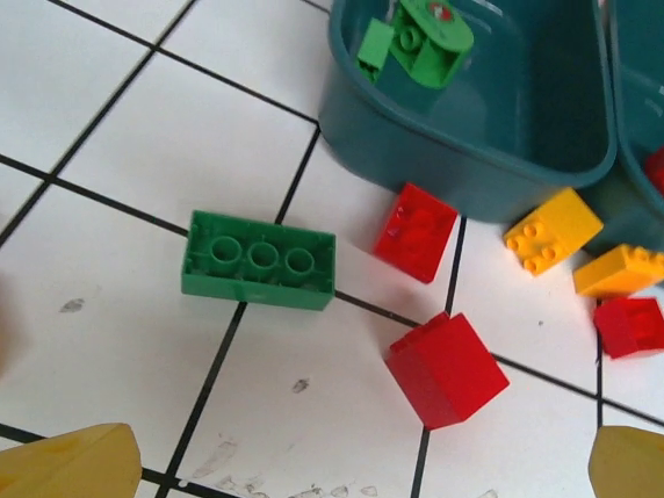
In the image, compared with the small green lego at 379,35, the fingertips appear lower.
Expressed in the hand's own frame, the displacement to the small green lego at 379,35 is 0.010 m to the right, 0.082 m up and 0.233 m forward.
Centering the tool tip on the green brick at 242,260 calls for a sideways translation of 0.052 m to the left.
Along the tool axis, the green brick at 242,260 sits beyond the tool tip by 0.112 m.
